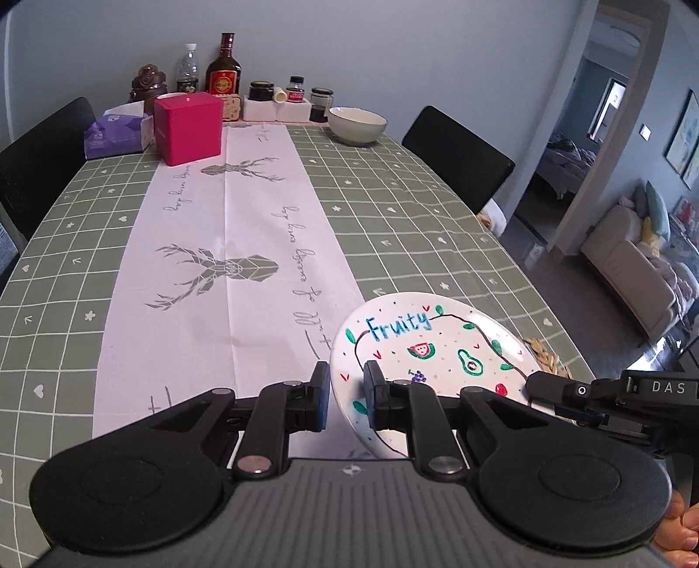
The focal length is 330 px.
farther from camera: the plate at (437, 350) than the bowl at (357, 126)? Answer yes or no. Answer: No
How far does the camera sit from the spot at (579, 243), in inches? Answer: It's about 81.3 inches away.
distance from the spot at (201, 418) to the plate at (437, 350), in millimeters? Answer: roughly 149 millimeters
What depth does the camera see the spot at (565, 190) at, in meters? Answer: I'd estimate 2.753 meters.
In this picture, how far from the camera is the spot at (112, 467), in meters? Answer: Roughly 0.047 meters.
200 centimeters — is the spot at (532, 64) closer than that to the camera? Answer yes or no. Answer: Yes
